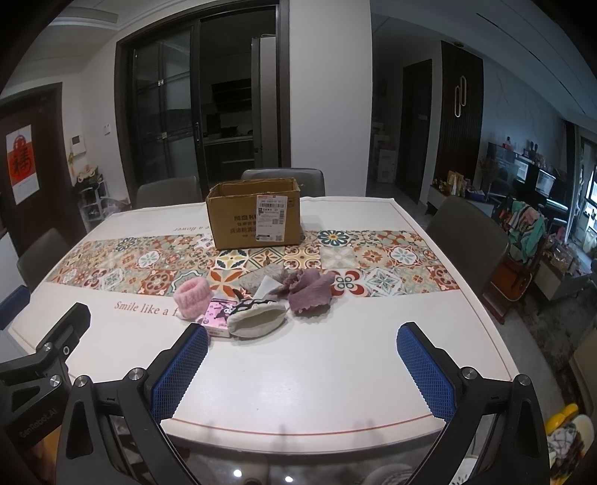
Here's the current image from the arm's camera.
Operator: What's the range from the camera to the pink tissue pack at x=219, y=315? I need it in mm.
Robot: 377 millimeters from the camera.
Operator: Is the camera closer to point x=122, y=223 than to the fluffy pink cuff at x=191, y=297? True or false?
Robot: False
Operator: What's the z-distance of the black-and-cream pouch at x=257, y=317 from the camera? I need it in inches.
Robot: It's 14 inches away.
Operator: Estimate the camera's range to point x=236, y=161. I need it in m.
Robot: Around 3.35 meters.
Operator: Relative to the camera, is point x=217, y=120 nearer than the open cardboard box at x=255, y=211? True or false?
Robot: False
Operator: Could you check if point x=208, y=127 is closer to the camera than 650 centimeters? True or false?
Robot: True
